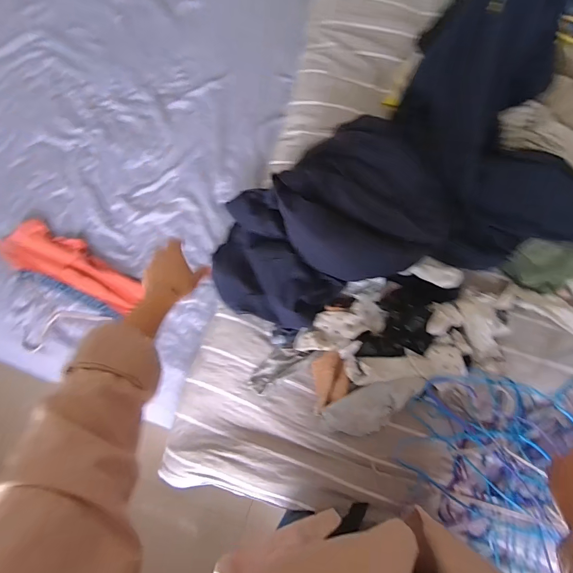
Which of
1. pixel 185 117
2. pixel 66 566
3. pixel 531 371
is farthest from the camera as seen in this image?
pixel 185 117

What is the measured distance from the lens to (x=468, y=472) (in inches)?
24.25

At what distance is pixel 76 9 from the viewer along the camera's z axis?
105.1cm

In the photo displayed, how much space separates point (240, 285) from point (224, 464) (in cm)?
33.8

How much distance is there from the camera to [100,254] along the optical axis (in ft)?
2.936

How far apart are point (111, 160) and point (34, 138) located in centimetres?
21.1

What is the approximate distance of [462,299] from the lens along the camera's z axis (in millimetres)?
679

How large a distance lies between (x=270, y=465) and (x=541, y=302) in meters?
0.591

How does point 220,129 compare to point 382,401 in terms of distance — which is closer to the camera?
point 382,401

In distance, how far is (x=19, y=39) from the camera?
105.9cm

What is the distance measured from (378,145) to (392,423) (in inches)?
20.23

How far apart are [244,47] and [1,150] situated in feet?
2.131

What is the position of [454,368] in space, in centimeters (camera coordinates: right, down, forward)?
(31.6, 15.4, 65.2)

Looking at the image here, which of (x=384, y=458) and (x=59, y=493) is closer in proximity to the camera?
(x=59, y=493)

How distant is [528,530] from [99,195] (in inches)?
43.99

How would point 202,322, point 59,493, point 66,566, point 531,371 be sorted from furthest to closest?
point 202,322 → point 531,371 → point 59,493 → point 66,566

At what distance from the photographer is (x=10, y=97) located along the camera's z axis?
3.395ft

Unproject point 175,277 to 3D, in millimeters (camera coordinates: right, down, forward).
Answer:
(-135, -9, 476)

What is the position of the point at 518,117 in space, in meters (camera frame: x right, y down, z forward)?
(0.440, -0.318, 0.679)

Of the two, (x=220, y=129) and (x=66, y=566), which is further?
(x=220, y=129)

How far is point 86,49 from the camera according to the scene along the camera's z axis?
1.021 metres

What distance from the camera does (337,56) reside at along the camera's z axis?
32.91 inches

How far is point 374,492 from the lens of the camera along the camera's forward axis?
0.623 m
